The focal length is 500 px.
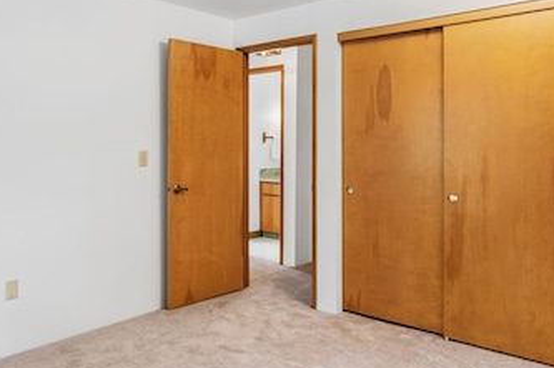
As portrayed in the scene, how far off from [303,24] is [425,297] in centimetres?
215

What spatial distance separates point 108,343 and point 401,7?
286cm

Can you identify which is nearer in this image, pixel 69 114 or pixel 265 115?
pixel 69 114

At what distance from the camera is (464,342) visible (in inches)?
125

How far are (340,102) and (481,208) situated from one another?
1226 millimetres

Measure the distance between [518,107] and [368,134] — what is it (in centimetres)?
99

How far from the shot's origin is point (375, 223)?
11.7 ft

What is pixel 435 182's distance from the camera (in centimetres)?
328

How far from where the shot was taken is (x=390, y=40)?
339cm

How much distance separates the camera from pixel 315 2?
3.70m

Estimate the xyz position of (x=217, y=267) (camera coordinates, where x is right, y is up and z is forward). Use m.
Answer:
(-0.48, -0.66, 4.08)

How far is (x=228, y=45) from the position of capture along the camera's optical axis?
4.29 metres

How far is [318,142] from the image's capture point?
3759 millimetres

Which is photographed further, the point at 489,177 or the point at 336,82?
the point at 336,82

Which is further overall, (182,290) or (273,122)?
(273,122)

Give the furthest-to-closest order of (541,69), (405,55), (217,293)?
(217,293) → (405,55) → (541,69)

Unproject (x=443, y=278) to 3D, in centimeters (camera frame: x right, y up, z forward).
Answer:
(106, -60, 327)

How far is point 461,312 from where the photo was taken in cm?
317

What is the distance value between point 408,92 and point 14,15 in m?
2.51

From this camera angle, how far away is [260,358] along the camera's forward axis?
9.64 feet

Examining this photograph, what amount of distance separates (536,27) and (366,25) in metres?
1.09

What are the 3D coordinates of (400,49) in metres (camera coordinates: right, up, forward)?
(0.83, 0.92, 3.36)

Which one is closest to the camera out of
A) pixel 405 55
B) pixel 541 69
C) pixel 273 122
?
pixel 541 69
